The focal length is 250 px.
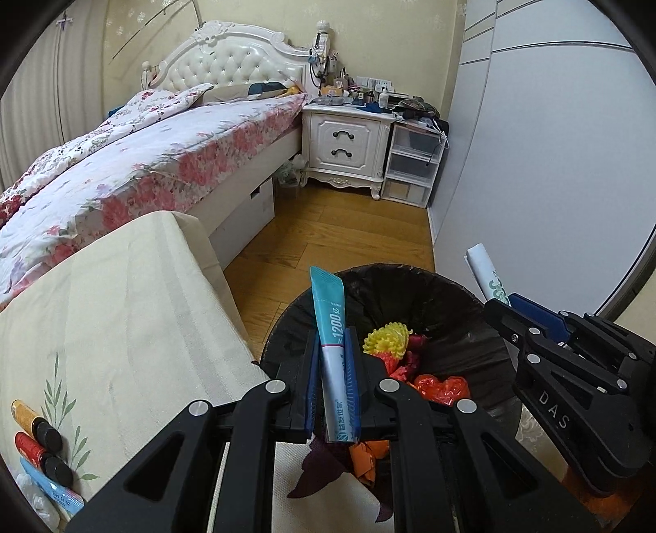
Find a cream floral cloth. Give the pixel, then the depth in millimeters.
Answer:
[123,312], 146 millimeters

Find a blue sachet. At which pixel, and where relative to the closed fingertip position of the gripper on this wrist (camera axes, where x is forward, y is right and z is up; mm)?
(331, 328), offset (-14, 0, 10)

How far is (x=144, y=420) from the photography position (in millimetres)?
98

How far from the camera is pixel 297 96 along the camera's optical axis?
1239mm

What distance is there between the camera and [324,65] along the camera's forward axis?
1256 mm

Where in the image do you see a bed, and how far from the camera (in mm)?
(164, 156), 506 mm

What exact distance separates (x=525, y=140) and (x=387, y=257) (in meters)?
0.828

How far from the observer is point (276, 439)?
0.064 m

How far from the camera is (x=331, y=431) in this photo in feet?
0.282

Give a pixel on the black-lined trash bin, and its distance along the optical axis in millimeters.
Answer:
[447, 304], 300 millimeters

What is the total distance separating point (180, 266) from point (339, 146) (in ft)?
4.607

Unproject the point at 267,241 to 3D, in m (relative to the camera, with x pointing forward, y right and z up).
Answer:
(1.192, -0.315, 0.168)

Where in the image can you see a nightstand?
[344,148]

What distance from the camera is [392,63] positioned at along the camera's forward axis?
1.227 metres

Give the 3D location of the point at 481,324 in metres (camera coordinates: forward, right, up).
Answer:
(0.260, 0.180, -0.059)

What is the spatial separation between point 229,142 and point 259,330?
2.238 feet

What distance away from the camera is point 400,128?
4.057ft

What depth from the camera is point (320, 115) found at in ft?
4.025

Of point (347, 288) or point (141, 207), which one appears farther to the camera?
point (141, 207)

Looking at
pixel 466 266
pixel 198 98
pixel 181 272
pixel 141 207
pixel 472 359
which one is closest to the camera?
pixel 181 272

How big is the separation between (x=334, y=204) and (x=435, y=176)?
25.80 inches

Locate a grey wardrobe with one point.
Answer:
[553, 164]

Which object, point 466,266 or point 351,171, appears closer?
point 466,266
